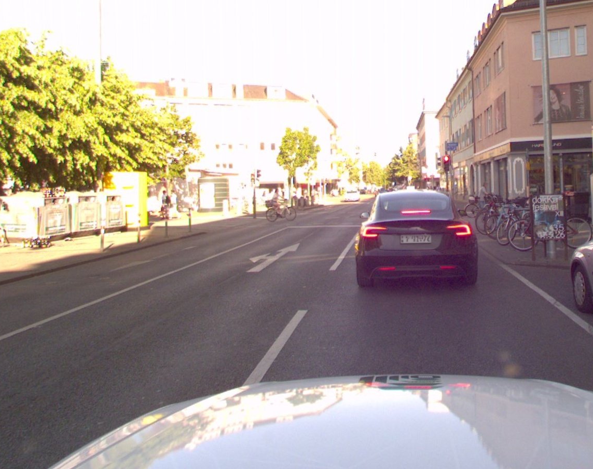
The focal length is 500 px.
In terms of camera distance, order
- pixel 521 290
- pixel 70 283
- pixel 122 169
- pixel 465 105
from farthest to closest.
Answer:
pixel 465 105
pixel 122 169
pixel 70 283
pixel 521 290

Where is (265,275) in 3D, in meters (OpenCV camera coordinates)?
(-0.46, 0.68, 9.34)

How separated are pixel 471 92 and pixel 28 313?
37935mm

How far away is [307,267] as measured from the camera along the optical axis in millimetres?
9778

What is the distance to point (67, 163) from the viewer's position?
1965cm

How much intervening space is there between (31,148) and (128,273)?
348 inches

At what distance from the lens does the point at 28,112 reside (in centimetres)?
1776

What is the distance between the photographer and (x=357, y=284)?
765 cm

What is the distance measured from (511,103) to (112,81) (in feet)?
65.1

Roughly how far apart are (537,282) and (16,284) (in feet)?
32.1

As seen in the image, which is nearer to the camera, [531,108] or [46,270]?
[46,270]

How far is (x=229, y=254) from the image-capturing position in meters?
12.9

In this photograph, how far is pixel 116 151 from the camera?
21858 millimetres

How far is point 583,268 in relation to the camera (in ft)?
17.4

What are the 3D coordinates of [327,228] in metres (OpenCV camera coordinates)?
(1.28, -0.23, 18.99)

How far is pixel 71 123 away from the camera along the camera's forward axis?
18982 mm

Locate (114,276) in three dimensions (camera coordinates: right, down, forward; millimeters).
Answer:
(-3431, 753, 10988)

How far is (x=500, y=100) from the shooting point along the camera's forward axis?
92.3 feet

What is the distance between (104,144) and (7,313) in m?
15.6

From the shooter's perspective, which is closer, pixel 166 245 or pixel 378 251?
pixel 378 251

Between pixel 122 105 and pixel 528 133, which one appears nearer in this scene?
pixel 122 105

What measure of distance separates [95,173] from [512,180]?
20473 millimetres

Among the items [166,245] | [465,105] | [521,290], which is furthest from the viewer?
[465,105]
